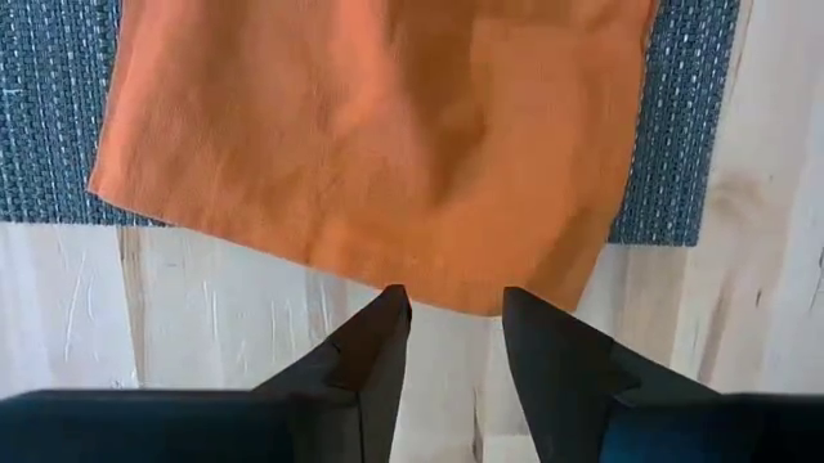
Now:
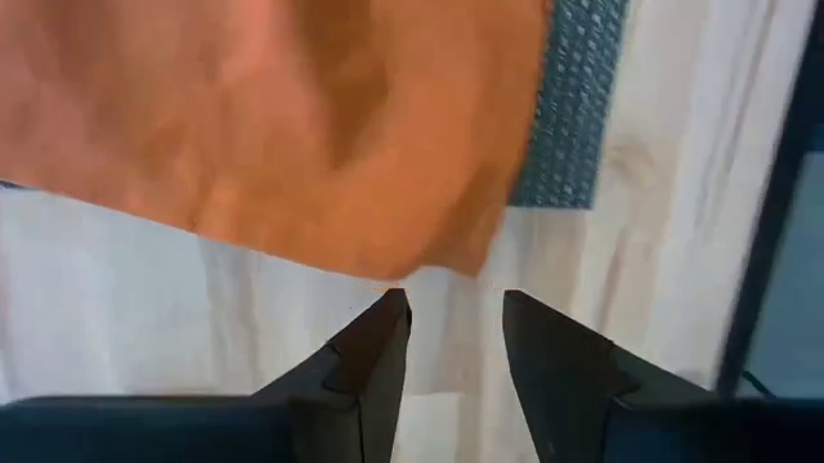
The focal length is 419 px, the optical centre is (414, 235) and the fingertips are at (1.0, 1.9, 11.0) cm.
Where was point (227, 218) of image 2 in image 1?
[336, 253]
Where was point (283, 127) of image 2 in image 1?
[388, 172]
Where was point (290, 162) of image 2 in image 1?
[393, 203]
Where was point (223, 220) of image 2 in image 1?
[332, 255]
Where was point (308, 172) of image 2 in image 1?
[410, 211]
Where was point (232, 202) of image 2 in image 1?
[340, 238]
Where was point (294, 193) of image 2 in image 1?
[395, 231]
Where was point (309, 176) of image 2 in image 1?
[411, 215]
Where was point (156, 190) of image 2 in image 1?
[275, 228]
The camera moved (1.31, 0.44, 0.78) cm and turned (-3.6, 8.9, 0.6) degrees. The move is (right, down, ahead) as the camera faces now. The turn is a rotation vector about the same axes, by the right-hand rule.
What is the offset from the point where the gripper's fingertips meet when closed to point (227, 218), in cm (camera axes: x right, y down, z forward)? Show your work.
In image 1: (336, 253)
Lens distortion: small
Corrected for the turn = (336, 253) rotated by (3.6, -8.9, -0.6) degrees = (266, 228)
Shift in x = 266 - 227 = 39 px
Pixels from centre = 266 - 414 = -148 px
Depth = (focal length * move right - pixels from centre * move ahead) / shift = (419 * 1.31 - (-148) * 0.78) / 39 = (548.89 - (-115.44)) / 39 = 664.33 / 39 = 17.0 cm
Right of the camera = (x - centre x) * depth / focal length = (227 - 414) * 17.0 / 419 = -7.6 cm
Down from the camera = (y - centre y) * depth / focal length = (218 - 235) * 17.0 / 419 = -0.7 cm
Offset = (right, down, depth) - fingertips = (-7.6, -0.7, 17.0) - (1.0, 1.9, 11.0) = (-8.6, -2.6, 6.0) cm
Between the fingers? no
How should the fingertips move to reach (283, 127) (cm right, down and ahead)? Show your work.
In image 1: (388, 172)
Lens distortion: small
Corrected for the turn = (388, 172) rotated by (3.6, -8.9, -0.6) degrees = (320, 144)
Shift in x = 320 - 283 = 37 px
Pixels from centre = 320 - 414 = -94 px
Depth = (focal length * move right - pixels from centre * move ahead) / shift = (419 * 1.31 - (-94) * 0.78) / 37 = (548.89 - (-73.32)) / 37 = 622.21 / 37 = 16.8 cm
Right of the camera = (x - centre x) * depth / focal length = (283 - 414) * 16.8 / 419 = -5.3 cm
Down from the camera = (y - centre y) * depth / focal length = (127 - 235) * 16.8 / 419 = -4.3 cm
Offset = (right, down, depth) - fingertips = (-5.3, -4.3, 16.8) - (1.0, 1.9, 11.0) = (-6.3, -6.2, 5.8) cm
Between the fingers? no
